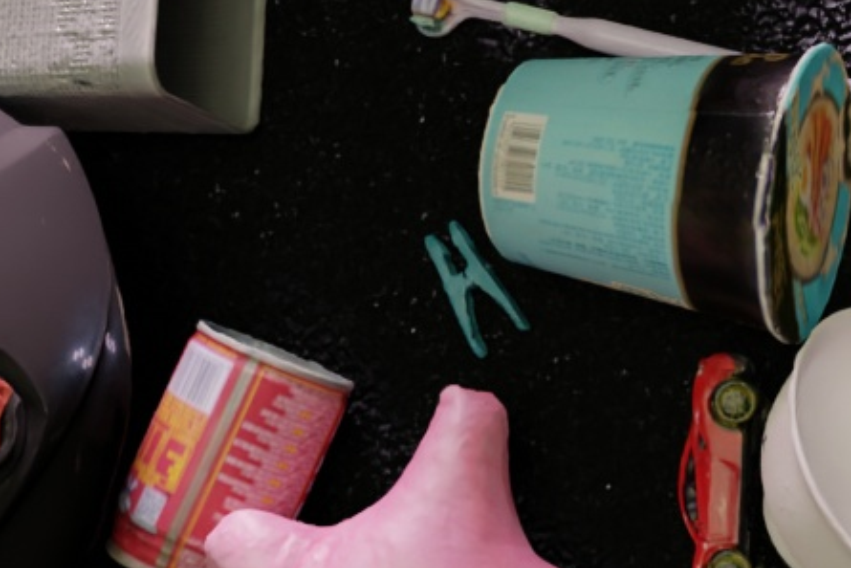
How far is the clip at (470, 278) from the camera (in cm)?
70.4
